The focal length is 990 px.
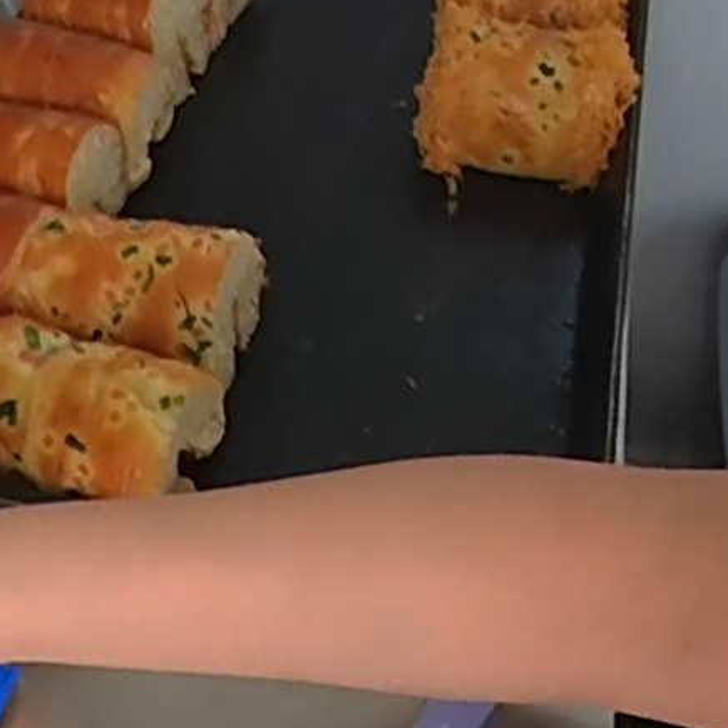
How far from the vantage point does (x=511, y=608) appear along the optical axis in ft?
0.914

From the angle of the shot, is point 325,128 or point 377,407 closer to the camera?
point 377,407

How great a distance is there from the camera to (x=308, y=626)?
0.919ft

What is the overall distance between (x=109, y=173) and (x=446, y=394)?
236 mm

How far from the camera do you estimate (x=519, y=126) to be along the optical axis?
579mm

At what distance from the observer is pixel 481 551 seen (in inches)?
11.06

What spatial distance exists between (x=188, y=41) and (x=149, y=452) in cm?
36.5

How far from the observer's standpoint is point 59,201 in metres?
0.519

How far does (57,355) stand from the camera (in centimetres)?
44.1

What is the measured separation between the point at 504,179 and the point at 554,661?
1.237ft

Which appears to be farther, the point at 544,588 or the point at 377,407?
the point at 377,407

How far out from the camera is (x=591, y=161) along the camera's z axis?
581 mm

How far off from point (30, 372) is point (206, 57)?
35.1 cm

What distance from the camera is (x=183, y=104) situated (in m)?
0.658

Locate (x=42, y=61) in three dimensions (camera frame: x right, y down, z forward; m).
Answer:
(-0.190, -0.179, 0.582)

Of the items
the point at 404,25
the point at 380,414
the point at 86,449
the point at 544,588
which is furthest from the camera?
the point at 404,25

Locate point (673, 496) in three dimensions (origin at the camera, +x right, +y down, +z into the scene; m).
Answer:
(0.090, 0.038, 0.290)

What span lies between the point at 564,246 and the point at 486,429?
138 mm

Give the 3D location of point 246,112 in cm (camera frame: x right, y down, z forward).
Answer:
(-8.2, -17.5, 68.6)

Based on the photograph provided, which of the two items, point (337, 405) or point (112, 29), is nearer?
point (337, 405)

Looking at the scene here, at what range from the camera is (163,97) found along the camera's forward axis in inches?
24.48

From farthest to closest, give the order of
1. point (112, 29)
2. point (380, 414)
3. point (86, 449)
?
1. point (112, 29)
2. point (380, 414)
3. point (86, 449)

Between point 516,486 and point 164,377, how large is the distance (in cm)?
18.6
